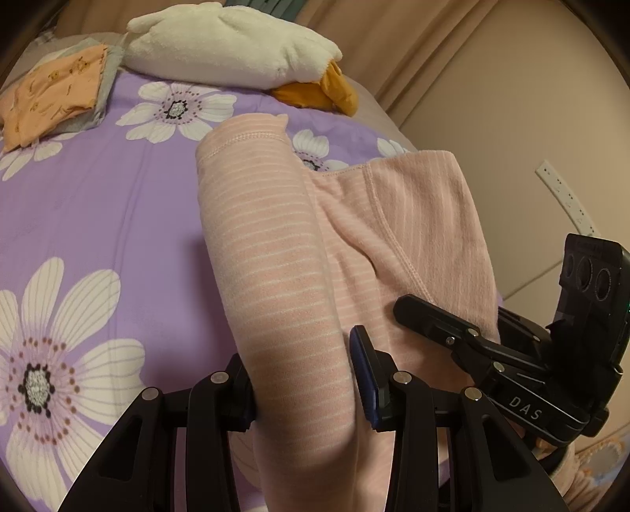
Operator: Estimate how far from the lens point <299, 192> is.
Options: 23.4 centimetres | 11.1 centimetres
Robot: 11.1 centimetres
Operator: depth from camera for point <254, 316>
Options: 16.4 centimetres | 31.7 centimetres | 61.2 centimetres | 8.5 centimetres
Robot: 8.5 centimetres
Operator: How far is it from point <180, 167> over to point <136, 204>?
Options: 19.9 centimetres | 9.7 centimetres
Robot: 9.7 centimetres
